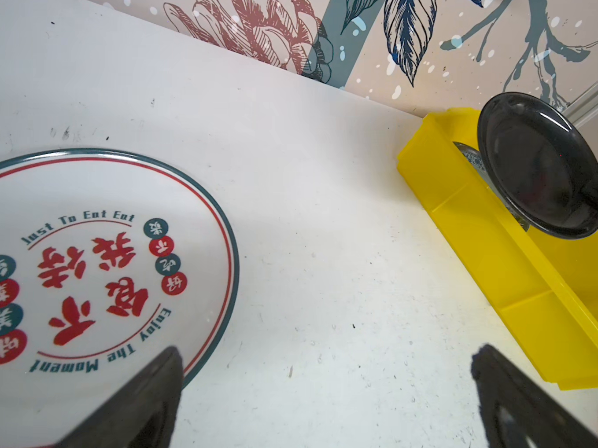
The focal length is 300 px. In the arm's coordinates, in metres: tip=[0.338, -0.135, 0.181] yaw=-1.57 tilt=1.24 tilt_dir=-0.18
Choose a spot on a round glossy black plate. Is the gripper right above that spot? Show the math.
Round glossy black plate: pixel (538, 159)
Going straight down, the gripper lands at: (214, 426)
Error right in the picture ≈ 0.258 m
Error up in the picture ≈ 0.209 m
Picture right, in the arm's axes = (cos(yaw), sin(yaw)) = (cos(-1.57), sin(-1.57)) = (0.001, -1.000)
Picture up, in the arm's axes = (-sin(yaw), cos(yaw)) = (1.000, 0.001)
Move = error right × picture right + error up × picture up = 0.258 × (0.001, -1.000) + 0.209 × (1.000, 0.001) = (0.209, -0.258) m
Goal = tip + move = (0.338, -0.135) + (0.209, -0.258) = (0.547, -0.393) m
Distance to move = √(0.209² + (-0.258)²) = 0.332 m
Lined up (within 0.02 m)? 0.332 ≥ 0.02, so no
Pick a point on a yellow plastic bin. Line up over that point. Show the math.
Yellow plastic bin: pixel (571, 298)
Going straight down, the gripper lands at: (214, 426)
Error right in the picture ≈ 0.340 m
Error up in the picture ≈ 0.107 m
Picture right, in the arm's axes = (cos(yaw), sin(yaw)) = (cos(-1.57), sin(-1.57)) = (0.001, -1.000)
Picture up, in the arm's axes = (-sin(yaw), cos(yaw)) = (1.000, 0.001)
Move = error right × picture right + error up × picture up = 0.340 × (0.001, -1.000) + 0.107 × (1.000, 0.001) = (0.107, -0.340) m
Goal = tip + move = (0.338, -0.135) + (0.107, -0.340) = (0.445, -0.475) m
Distance to move = √(0.107² + (-0.340)²) = 0.356 m
Lined up already (within 0.02 m)? 0.356 ≥ 0.02, so no
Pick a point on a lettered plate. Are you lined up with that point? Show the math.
Lettered plate: pixel (71, 254)
Going straight down, the gripper lands at: (214, 426)
Error right in the picture ≈ -0.125 m
Error up in the picture ≈ 0.091 m
Picture right, in the arm's axes = (cos(yaw), sin(yaw)) = (cos(-1.57), sin(-1.57)) = (0.001, -1.000)
Picture up, in the arm's axes = (-sin(yaw), cos(yaw)) = (1.000, 0.001)
Move = error right × picture right + error up × picture up = -0.125 × (0.001, -1.000) + 0.091 × (1.000, 0.001) = (0.091, 0.125) m
Goal = tip + move = (0.338, -0.135) + (0.091, 0.125) = (0.429, -0.010) m
Distance to move = √(0.091² + 0.125²) = 0.155 m
Lined up (within 0.02 m)? 0.155 ≥ 0.02, so no
